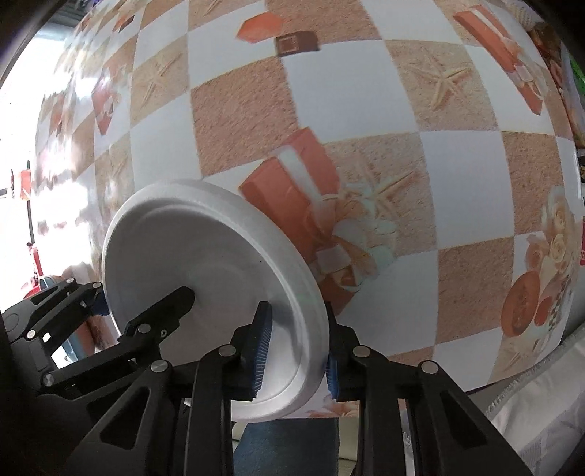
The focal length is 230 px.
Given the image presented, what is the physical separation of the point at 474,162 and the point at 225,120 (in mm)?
182

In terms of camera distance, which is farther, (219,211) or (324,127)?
(324,127)

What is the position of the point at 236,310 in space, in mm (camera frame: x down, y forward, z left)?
(42, 153, 40)

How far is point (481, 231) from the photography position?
11.8cm

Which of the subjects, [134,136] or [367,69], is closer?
[367,69]

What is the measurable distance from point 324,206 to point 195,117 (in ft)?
0.407

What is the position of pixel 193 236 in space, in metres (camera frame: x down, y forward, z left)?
(-0.009, 0.133, 0.063)

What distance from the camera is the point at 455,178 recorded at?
116 mm

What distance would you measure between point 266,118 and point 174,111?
8.8 centimetres

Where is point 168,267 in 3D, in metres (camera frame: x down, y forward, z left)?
(0.012, 0.143, 0.088)

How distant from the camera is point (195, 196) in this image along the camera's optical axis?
0.084 meters

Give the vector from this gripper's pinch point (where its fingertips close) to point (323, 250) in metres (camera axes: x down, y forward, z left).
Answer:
(-0.037, 0.017, -0.019)

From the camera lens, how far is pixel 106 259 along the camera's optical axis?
0.109 m

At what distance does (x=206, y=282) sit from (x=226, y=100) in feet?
0.447

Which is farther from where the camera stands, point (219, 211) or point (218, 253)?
point (218, 253)

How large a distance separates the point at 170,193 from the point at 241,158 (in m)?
0.073

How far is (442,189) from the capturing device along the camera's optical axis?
0.120 m

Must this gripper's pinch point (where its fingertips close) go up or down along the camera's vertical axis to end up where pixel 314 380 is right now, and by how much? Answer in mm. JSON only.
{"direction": "down", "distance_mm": 23}

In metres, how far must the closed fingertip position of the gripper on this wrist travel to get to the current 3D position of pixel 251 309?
0.034

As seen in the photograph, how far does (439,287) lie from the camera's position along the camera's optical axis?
0.134m

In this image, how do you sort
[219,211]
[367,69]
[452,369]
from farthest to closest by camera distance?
[452,369]
[367,69]
[219,211]

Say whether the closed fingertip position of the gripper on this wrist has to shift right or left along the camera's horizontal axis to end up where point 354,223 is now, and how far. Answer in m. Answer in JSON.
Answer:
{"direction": "right", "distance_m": 0.038}

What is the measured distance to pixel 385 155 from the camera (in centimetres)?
12.4

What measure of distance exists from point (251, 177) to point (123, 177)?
0.146 meters

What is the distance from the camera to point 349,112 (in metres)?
0.122

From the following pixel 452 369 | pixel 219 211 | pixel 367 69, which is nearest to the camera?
pixel 219 211

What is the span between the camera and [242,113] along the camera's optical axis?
136 mm
